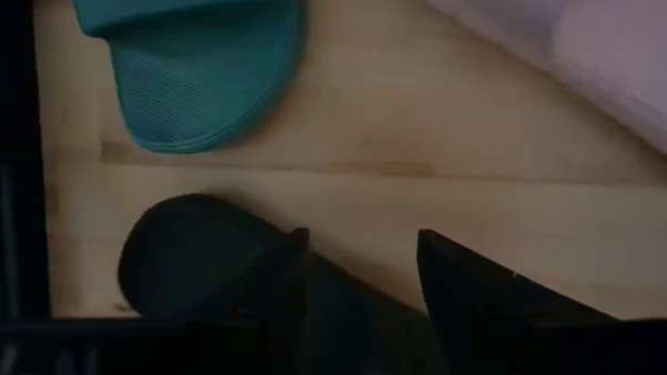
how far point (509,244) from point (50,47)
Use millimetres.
291mm
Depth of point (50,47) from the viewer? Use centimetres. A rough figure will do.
22cm
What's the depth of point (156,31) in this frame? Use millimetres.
175mm
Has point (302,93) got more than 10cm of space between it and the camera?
yep
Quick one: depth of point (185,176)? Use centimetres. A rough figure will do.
21cm
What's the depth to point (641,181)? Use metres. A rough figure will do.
0.17m
